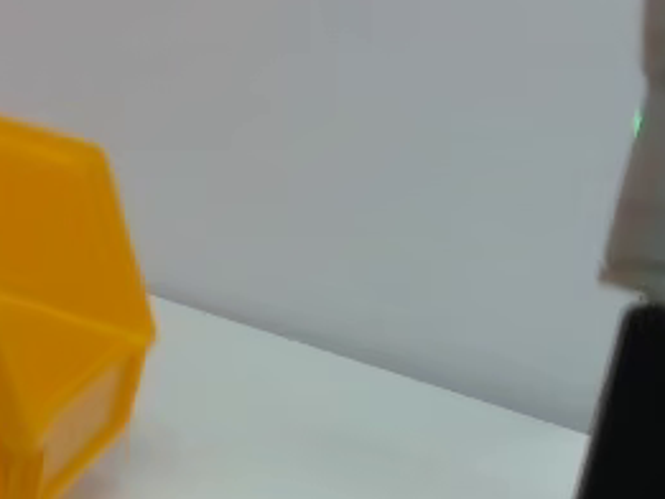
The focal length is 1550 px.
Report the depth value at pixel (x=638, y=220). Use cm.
28.1 centimetres

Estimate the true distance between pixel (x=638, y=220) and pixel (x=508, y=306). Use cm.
55.0 centimetres

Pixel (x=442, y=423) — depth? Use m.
0.747 metres

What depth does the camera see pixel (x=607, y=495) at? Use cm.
27.2 centimetres

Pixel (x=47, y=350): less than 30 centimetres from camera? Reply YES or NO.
NO

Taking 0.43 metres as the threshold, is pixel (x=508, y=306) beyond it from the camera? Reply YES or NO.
YES

